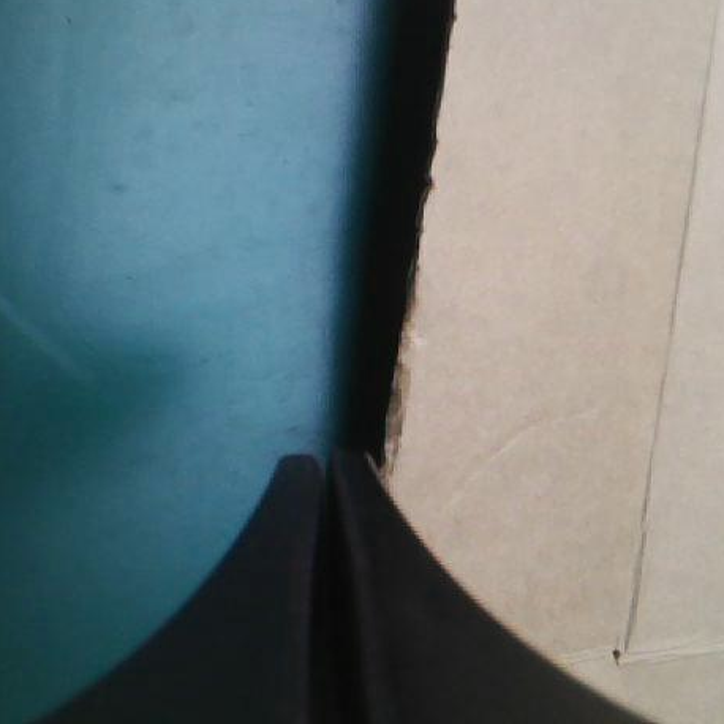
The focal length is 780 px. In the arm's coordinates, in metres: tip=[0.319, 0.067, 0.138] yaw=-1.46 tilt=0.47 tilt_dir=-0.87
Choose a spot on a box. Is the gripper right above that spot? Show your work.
Box: pixel (547, 282)
Spot straight below the gripper: (229, 428)
Gap right in the picture ≈ 0.086 m
Gap up in the picture ≈ 0.027 m
Picture right, in the arm's axes = (cos(yaw), sin(yaw)) = (cos(-1.46), sin(-1.46)) = (0.111, -0.994)
Picture up, in the arm's axes = (-sin(yaw), cos(yaw)) = (0.994, 0.111)
Move = gap right × picture right + gap up × picture up = 0.086 × (0.111, -0.994) + 0.027 × (0.994, 0.111) = (0.036, -0.082) m
New position = tip + move = (0.319, 0.067) + (0.036, -0.082) = (0.355, -0.015) m
Length of the move = √(0.036² + (-0.082)²) = 0.090 m
Lined up (within 0.02 m)? 0.090 ≥ 0.02, so no
